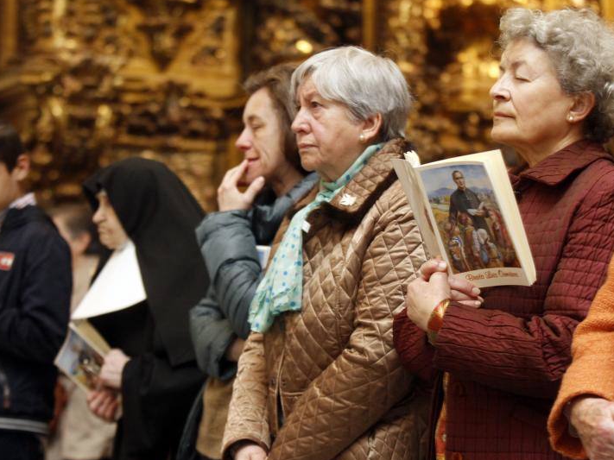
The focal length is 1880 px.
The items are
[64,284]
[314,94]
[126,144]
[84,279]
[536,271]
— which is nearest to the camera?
[536,271]

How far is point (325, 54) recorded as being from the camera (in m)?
4.77

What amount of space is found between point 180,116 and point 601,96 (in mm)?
6555

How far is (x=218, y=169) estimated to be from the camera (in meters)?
10.5

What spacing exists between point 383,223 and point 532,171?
1.67 feet

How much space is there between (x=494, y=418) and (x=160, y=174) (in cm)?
277

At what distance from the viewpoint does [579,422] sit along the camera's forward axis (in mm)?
3212

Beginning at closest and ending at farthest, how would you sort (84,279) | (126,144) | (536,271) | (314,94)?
(536,271) → (314,94) → (84,279) → (126,144)

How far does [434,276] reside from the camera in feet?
12.4

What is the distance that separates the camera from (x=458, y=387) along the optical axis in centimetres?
392

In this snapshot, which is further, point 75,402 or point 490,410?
point 75,402

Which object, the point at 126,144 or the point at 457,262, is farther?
the point at 126,144

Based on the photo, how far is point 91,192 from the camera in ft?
21.9

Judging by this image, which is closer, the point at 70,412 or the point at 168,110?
the point at 70,412

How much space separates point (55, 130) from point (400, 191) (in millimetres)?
5564

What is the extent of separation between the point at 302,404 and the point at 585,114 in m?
0.92

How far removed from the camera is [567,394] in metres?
3.25

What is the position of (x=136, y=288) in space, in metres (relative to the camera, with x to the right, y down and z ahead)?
(-0.56, 0.19, 6.20)

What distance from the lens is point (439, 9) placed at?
10.5 meters

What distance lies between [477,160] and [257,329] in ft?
4.24

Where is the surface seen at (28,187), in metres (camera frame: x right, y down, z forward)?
(-1.46, -0.22, 9.84)

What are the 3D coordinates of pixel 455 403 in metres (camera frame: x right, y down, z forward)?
(0.31, 0.36, 3.92)

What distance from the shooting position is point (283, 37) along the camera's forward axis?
34.3 feet
